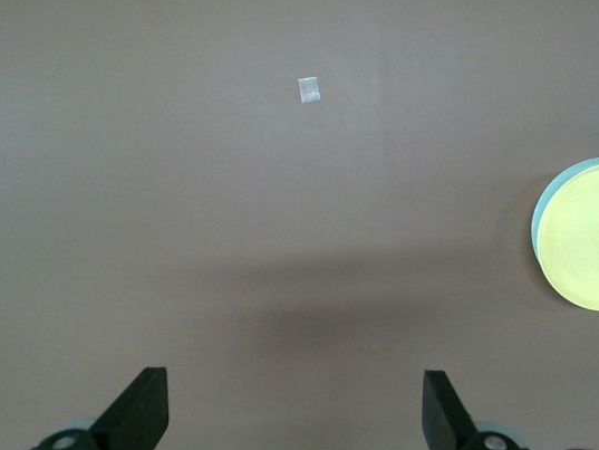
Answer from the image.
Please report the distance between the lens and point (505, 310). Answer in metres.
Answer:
0.562
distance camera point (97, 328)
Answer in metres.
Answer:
0.611
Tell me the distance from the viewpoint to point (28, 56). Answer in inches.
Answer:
22.2
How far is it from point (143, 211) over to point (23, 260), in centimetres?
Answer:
18.2
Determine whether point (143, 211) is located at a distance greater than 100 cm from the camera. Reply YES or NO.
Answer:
NO
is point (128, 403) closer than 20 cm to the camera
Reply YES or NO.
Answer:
YES
